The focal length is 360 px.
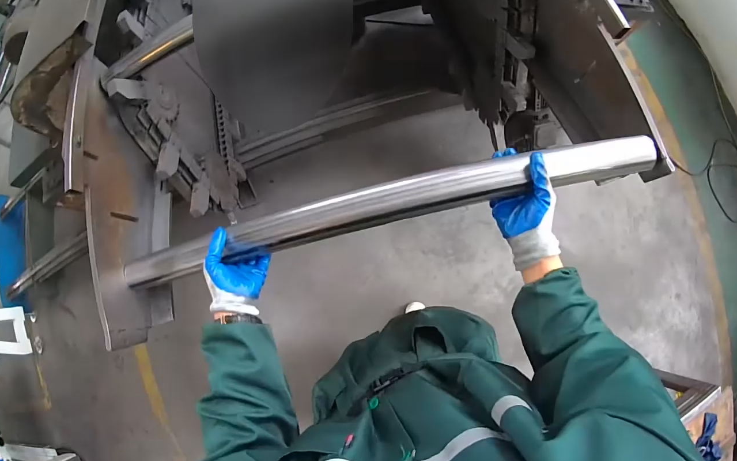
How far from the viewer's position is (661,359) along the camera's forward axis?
3.860 ft

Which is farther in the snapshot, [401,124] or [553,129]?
[401,124]

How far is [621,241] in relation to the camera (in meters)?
1.322

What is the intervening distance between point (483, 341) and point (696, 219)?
1633 millimetres

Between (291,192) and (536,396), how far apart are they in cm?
133.0

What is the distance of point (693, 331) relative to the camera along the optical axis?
115.3 cm

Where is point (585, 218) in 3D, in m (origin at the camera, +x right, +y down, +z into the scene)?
(0.964, -0.067, 1.373)

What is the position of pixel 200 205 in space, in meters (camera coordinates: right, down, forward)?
(-0.417, -0.067, 0.807)

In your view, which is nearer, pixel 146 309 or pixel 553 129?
pixel 146 309

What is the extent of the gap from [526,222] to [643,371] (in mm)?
259

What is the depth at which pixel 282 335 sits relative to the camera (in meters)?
1.339

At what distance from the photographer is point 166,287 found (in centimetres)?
59.6

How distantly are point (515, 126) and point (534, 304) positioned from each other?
0.812 m

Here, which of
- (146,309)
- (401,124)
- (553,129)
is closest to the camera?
(146,309)

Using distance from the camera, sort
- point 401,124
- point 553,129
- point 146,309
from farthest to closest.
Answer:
1. point 401,124
2. point 553,129
3. point 146,309

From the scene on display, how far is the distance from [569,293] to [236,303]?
0.436 m

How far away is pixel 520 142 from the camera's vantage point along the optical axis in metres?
1.053

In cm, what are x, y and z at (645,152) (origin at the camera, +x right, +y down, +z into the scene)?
(41.8, -13.1, 41.1)

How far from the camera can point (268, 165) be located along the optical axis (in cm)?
150.3

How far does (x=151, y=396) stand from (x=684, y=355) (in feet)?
8.735

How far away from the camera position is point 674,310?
119.2 cm

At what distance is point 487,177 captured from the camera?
45.5 cm
